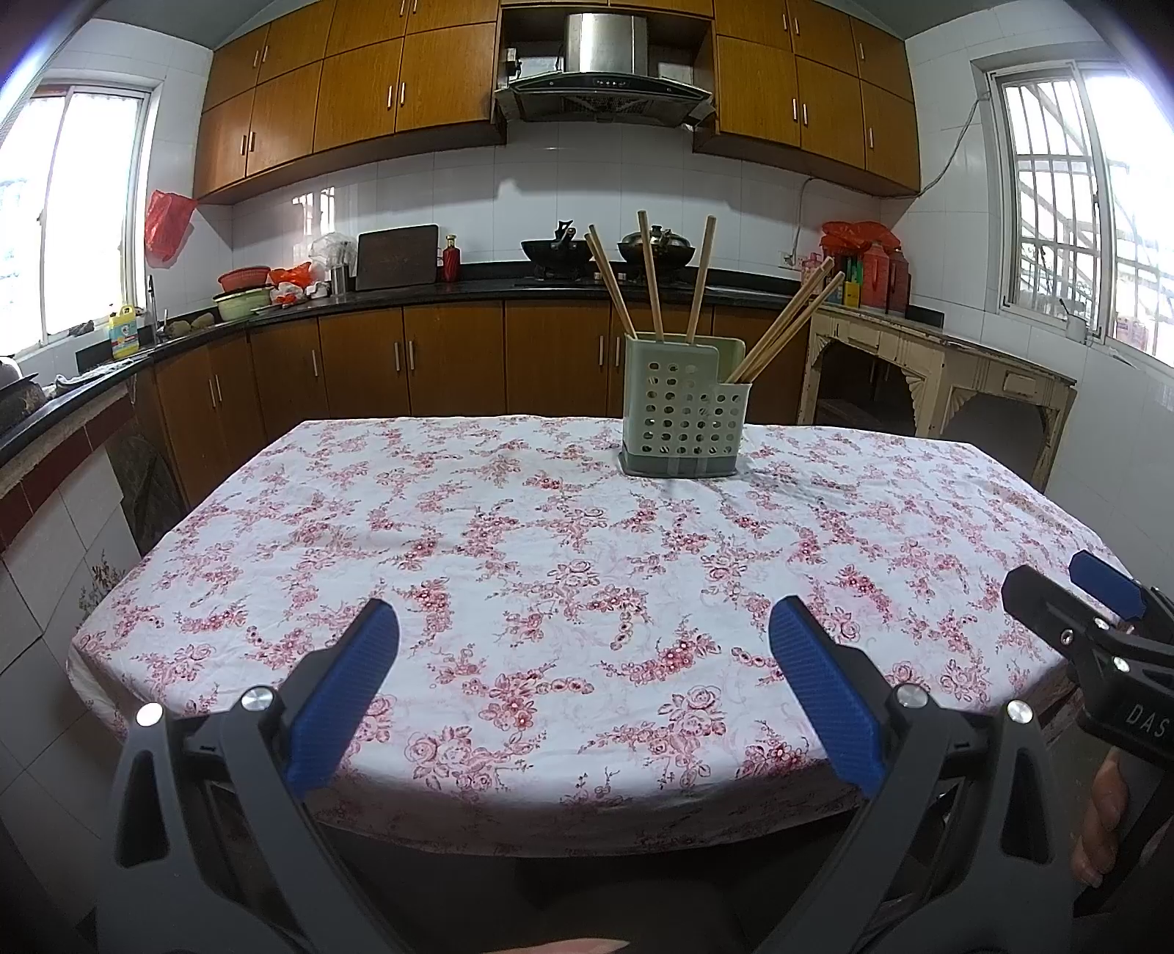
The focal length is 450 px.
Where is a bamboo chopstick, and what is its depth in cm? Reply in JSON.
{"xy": [593, 236], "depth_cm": 43.0}
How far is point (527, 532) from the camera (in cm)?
37.8
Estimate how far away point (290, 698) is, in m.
0.066
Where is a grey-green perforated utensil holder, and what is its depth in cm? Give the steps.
Location: (682, 419)
Endpoints: (623, 403), (746, 409)
Span in the image = sqrt((746 - 623)^2 + (409 - 403)^2) = 123 px
True span ≈ 13.0 cm
Depth = focal length * true span / span in the image = 450 * 13.0 / 123 = 47.6 cm
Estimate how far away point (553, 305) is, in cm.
150.7
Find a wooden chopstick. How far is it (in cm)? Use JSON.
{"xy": [817, 276], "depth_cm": 33.3}
